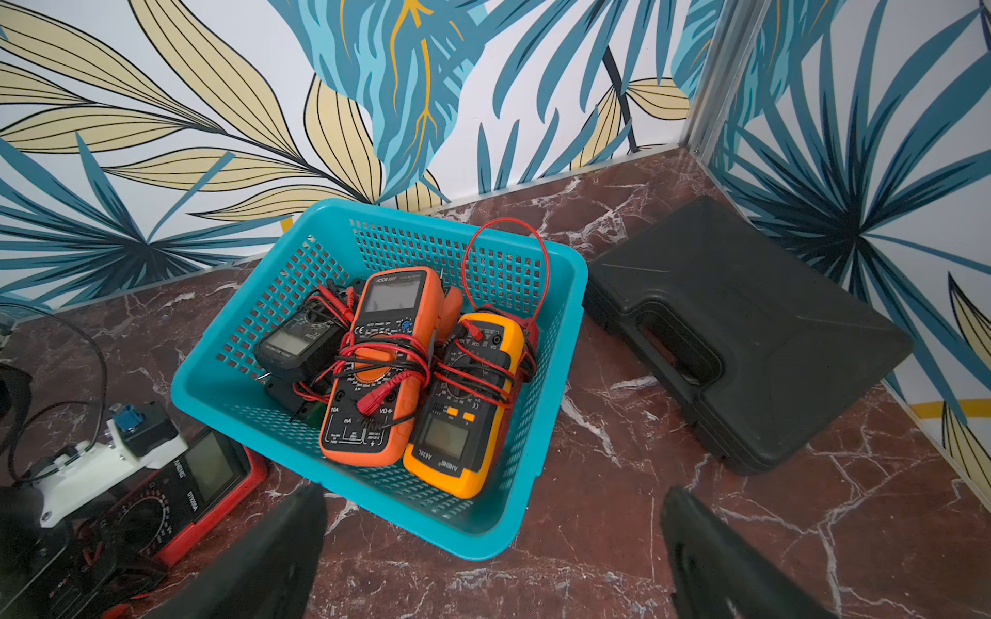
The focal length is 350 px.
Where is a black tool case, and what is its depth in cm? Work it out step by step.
Pixel: (750, 331)
Endpoints: (663, 385), (802, 263)
Size in pixels = √((802 - 663)² + (385 - 263)²) = 185 px
True size ≈ 18.5 cm
Depth = focal length × true size / size in pixels = 350 × 18.5 / 185 = 35.0 cm
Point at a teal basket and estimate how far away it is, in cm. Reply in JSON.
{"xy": [569, 289], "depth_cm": 34.3}
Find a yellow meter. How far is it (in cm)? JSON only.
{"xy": [466, 423], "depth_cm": 28.4}
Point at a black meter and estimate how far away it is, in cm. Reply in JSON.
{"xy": [295, 344], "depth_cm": 36.0}
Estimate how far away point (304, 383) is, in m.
0.37
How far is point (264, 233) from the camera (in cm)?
56.6
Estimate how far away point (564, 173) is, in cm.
59.6
